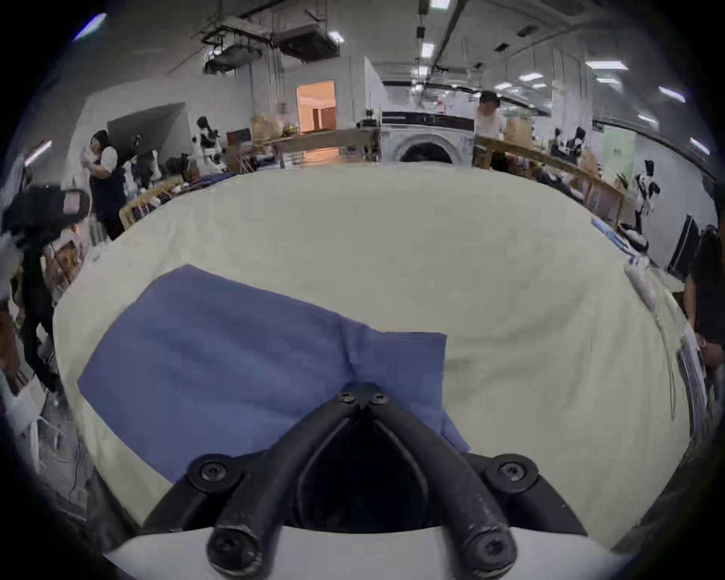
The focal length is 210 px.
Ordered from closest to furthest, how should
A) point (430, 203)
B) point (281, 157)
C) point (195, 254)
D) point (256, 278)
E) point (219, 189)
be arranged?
point (256, 278) → point (195, 254) → point (430, 203) → point (219, 189) → point (281, 157)

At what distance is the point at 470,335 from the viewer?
0.463ft

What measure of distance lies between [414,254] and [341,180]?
1.342 feet

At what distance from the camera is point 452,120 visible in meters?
0.937

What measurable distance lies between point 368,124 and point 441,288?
2777 millimetres

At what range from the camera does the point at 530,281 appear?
7.23 inches

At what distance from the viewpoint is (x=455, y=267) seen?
8.04 inches

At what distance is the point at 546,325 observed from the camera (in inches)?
5.49

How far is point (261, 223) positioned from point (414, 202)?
26.8 centimetres

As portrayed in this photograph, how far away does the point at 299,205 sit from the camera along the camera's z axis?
37.0 cm

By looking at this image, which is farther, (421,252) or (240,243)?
(240,243)

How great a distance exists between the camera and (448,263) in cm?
21.0

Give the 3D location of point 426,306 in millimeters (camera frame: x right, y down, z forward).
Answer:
(51, 13, 166)

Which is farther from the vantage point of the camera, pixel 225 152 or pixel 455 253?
pixel 225 152

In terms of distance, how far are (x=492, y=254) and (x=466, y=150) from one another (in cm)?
125.3

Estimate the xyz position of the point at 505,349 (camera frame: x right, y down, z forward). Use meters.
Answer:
(0.103, 0.043, 0.129)

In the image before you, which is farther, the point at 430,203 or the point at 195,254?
the point at 430,203

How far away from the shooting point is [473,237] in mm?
255

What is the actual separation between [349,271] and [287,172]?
760mm

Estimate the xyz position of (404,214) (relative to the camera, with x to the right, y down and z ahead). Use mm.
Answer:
(65, -117, 314)

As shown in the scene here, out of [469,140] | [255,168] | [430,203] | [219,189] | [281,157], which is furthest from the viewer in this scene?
[255,168]

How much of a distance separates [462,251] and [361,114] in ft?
20.672

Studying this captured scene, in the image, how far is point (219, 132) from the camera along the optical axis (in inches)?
131.78
